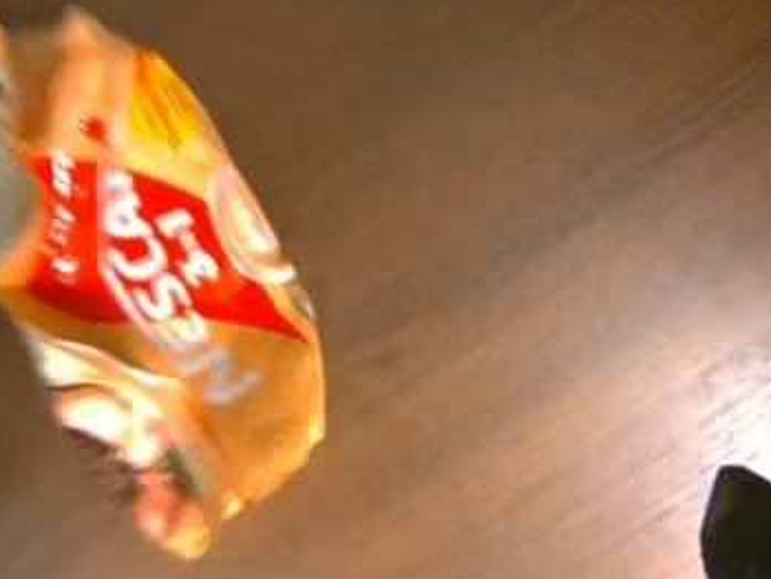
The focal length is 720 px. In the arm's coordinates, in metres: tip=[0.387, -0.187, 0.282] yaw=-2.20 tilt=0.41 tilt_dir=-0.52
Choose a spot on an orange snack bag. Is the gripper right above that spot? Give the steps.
Orange snack bag: pixel (140, 275)
Where the gripper would land: (366, 297)
Gap right in the image ≈ -0.080 m
Gap up in the image ≈ 0.020 m
Image right, in the arm's axes = (cos(yaw), sin(yaw)) = (cos(-2.20), sin(-2.20)) = (-0.589, -0.808)
Image up, in the arm's axes = (-sin(yaw), cos(yaw)) = (0.808, -0.589)
Move = gap right · image right + gap up · image up = -0.080 · (-0.589, -0.808) + 0.020 · (0.808, -0.589) = (0.063, 0.053) m
New position = tip + move = (0.387, -0.187) + (0.063, 0.053) = (0.450, -0.134) m
Distance to move = √(0.063² + 0.053²) = 0.082 m
Lined up (within 0.02 m)? 0.082 ≥ 0.02, so no
